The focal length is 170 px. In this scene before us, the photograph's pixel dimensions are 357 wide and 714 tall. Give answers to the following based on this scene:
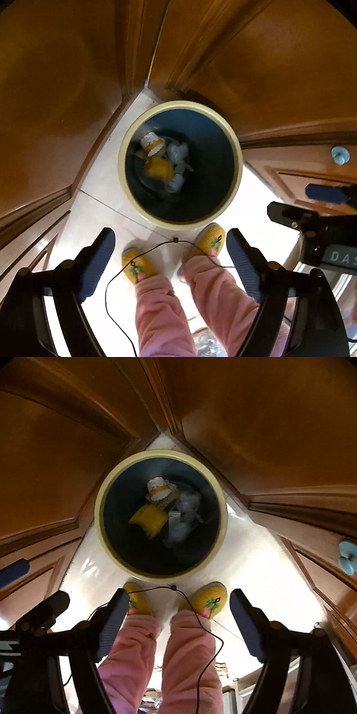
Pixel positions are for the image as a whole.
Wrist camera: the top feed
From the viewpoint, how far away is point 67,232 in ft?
1.523

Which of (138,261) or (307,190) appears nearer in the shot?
(307,190)

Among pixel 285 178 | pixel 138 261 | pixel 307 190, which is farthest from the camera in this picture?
pixel 138 261

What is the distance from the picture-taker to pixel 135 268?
1.634ft

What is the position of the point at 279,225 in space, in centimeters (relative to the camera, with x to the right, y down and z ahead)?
(50.3, 22.2, 70.3)

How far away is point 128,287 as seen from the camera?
53.9 cm

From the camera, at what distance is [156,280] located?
494 millimetres

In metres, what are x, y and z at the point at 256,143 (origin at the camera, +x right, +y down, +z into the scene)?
(0.190, -0.085, 0.377)

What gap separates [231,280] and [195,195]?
0.918 feet

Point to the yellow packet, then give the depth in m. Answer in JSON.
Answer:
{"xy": [158, 168], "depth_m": 0.446}

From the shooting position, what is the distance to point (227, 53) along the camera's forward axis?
192mm

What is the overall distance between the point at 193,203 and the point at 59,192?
0.305 metres

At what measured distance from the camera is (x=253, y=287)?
0.068 metres

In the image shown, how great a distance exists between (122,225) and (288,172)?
0.529 meters

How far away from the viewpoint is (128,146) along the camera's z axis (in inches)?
11.86

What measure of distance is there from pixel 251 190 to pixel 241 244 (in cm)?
59.3

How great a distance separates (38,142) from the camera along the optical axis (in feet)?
0.416

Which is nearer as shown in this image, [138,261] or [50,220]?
[50,220]
